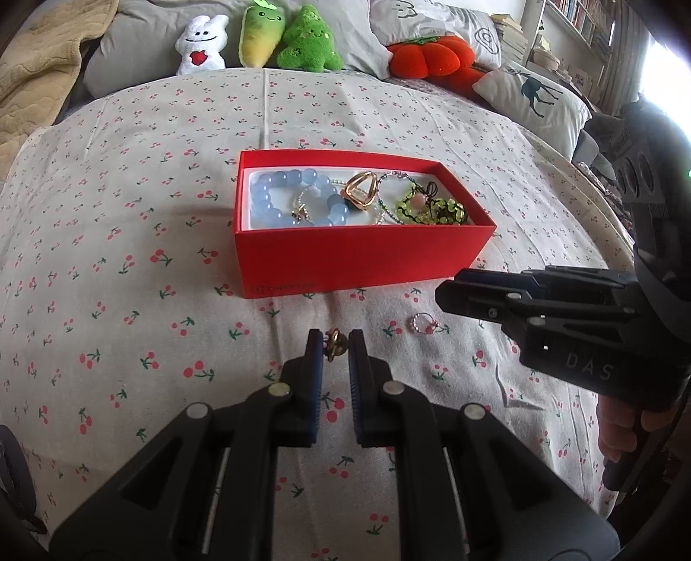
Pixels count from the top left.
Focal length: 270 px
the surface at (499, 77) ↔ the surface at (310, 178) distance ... 88.4 cm
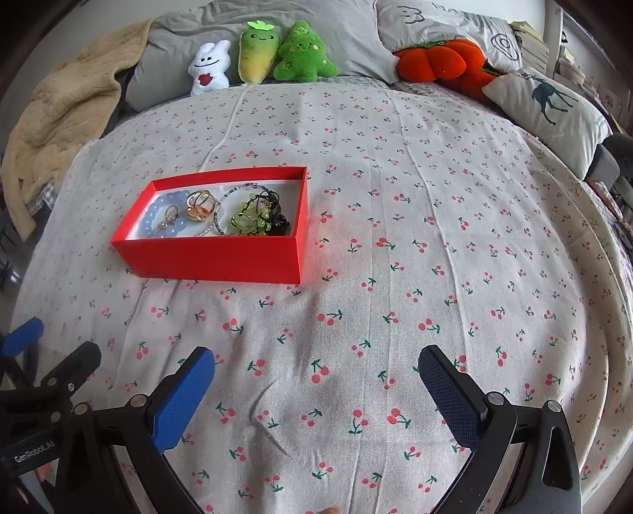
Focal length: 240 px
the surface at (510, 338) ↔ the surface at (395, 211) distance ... 17.6 cm
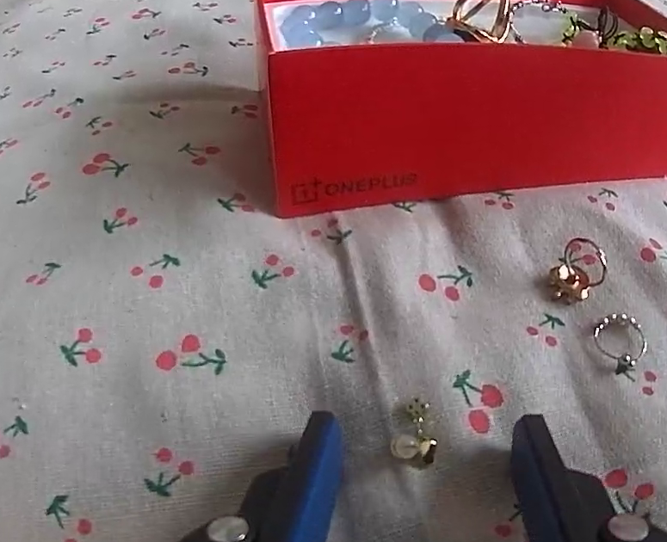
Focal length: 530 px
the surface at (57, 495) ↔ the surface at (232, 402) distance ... 5.2 cm
